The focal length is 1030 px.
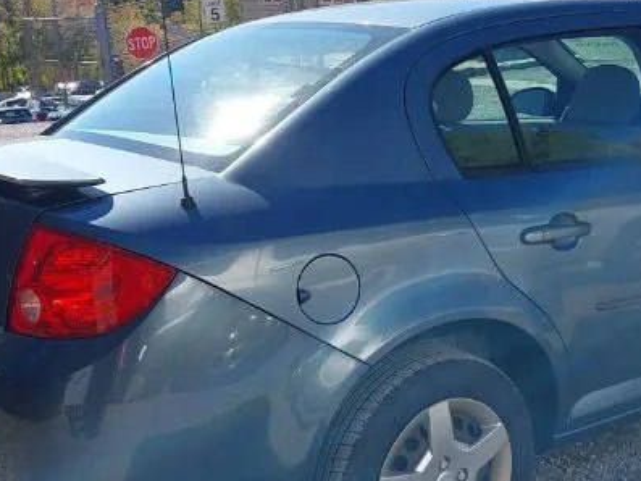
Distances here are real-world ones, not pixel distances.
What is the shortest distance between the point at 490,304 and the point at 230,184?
0.77 meters

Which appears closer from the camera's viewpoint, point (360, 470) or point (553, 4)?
point (360, 470)

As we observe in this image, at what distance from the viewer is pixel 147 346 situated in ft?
8.15

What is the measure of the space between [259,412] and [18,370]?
22.7 inches

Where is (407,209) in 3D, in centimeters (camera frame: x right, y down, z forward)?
(23, -8, 273)

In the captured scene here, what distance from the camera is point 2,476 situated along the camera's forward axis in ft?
8.78

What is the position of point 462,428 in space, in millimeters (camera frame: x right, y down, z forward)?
(398, 525, 2869)

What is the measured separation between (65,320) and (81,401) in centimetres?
19

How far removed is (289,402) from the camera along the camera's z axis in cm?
259

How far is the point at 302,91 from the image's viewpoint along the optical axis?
291 cm

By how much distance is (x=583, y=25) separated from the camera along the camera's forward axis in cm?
322

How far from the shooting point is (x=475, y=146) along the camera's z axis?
9.67 ft

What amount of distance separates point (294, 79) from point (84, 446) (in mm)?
1178

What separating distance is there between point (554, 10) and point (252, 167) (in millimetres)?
1187

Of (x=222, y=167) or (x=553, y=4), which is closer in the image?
(x=222, y=167)

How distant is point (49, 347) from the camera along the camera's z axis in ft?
8.29

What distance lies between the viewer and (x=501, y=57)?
3.12 metres

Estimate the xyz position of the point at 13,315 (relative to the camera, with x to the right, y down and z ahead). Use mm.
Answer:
(-740, 181, 2610)

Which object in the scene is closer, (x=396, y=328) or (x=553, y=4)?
(x=396, y=328)

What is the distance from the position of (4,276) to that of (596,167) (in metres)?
1.70

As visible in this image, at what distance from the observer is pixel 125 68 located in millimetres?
27123
